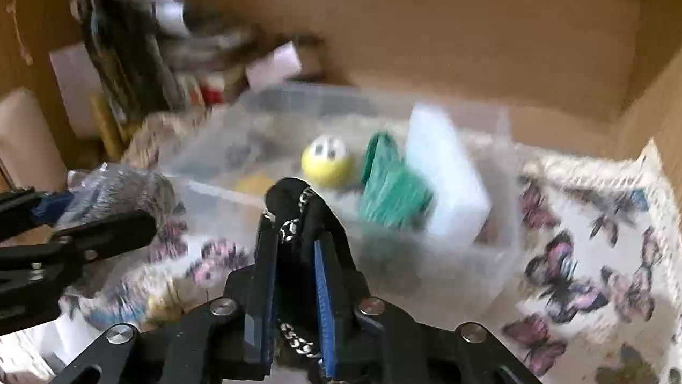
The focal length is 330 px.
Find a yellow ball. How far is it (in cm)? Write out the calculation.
Pixel: (325, 161)
Edges: (326, 135), (326, 187)
Apparent span = 187 − 135 = 52 px
True span ≈ 4.9 cm
Distance from the camera = focal length × true span / apparent span = 330 × 4.9 / 52 = 31.1 cm
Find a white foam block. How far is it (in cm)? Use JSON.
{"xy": [435, 152], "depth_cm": 21.3}
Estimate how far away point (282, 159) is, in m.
0.362
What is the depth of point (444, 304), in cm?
19.9
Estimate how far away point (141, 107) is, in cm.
35.9
